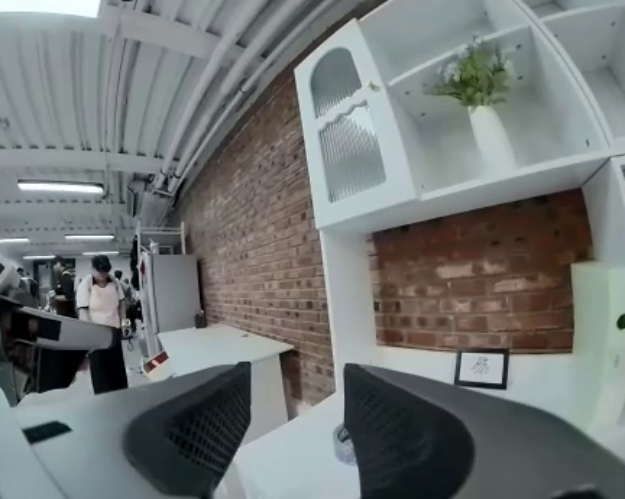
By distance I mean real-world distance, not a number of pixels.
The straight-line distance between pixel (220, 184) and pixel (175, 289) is 1.25 m.
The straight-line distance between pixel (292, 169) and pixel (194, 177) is 2.12 m.
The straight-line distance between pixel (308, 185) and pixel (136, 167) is 2.86 m.
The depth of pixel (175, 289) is 2.11 m.
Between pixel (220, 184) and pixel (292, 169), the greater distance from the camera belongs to pixel (220, 184).
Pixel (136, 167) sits 2.44 m from the camera.
